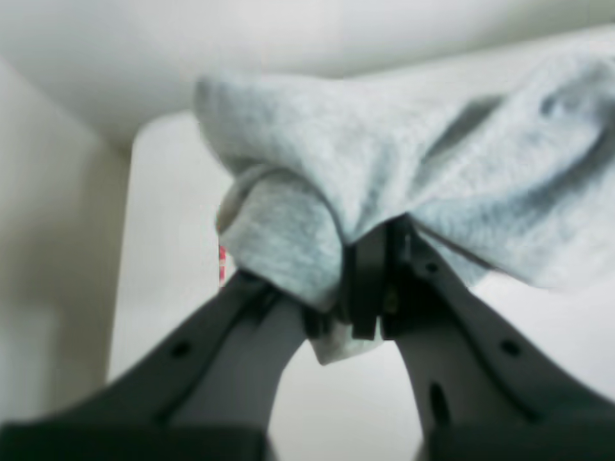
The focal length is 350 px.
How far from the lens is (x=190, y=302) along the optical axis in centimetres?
45.3

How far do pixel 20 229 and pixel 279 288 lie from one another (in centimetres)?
59.1

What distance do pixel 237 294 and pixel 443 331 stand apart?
4.7 cm

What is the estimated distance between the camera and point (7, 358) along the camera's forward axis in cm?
49.3

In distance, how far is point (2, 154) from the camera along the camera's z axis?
1.729 ft

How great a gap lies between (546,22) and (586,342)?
0.43 m

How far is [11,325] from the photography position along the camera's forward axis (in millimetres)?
504

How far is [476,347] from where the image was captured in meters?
0.06

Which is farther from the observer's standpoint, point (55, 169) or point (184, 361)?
point (55, 169)

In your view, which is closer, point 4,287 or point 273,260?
point 273,260

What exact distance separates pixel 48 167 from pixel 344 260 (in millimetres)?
640

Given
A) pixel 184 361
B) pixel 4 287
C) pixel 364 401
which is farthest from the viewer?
pixel 4 287

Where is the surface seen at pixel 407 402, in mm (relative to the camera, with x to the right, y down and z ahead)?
(106, 182, 355)

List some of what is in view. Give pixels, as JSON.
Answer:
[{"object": "T-shirt", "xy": [381, 173]}]

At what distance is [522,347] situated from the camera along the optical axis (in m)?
0.06

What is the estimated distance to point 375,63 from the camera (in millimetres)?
527

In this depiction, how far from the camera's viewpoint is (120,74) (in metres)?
0.57

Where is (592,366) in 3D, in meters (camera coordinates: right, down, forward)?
(0.287, 0.138, 0.315)
